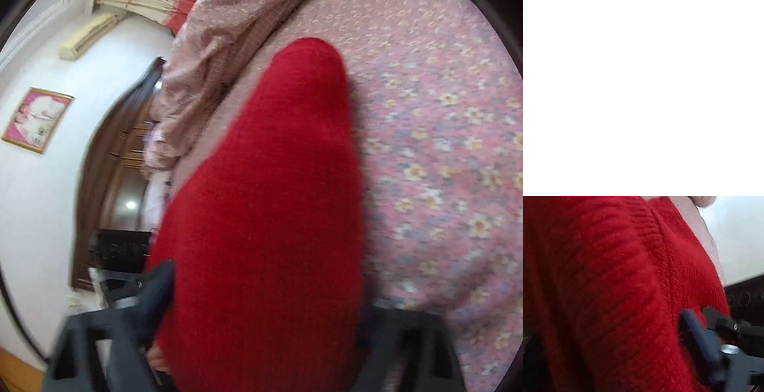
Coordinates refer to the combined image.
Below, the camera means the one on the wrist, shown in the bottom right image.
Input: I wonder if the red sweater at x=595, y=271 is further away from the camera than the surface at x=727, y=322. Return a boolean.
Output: false
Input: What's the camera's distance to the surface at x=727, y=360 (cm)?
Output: 7.5 cm
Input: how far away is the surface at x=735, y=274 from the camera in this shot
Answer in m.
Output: 1.695 m
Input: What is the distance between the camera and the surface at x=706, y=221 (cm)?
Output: 185.1 cm
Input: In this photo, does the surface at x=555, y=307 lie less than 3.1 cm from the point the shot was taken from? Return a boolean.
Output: false
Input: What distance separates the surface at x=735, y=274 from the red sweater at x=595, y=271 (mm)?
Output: 1884 mm
